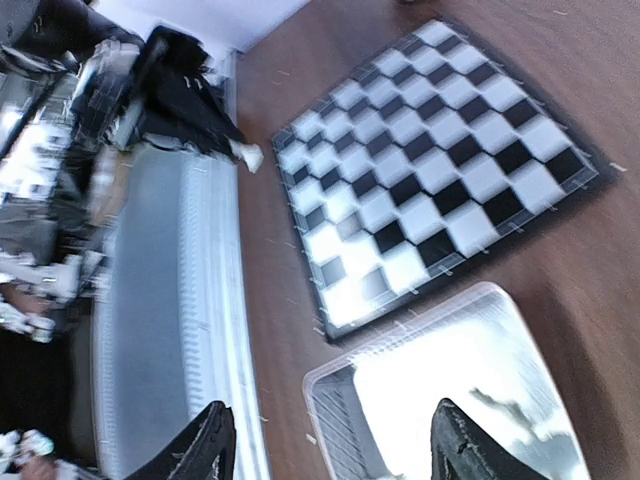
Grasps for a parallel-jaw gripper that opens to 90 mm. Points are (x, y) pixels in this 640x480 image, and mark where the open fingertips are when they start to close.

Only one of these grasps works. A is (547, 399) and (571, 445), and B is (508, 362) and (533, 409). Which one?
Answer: A

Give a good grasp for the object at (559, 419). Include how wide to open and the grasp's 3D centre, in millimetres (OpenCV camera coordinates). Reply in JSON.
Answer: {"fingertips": [[548, 395], [573, 446]], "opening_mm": 45, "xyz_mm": [165, 128, 172]}

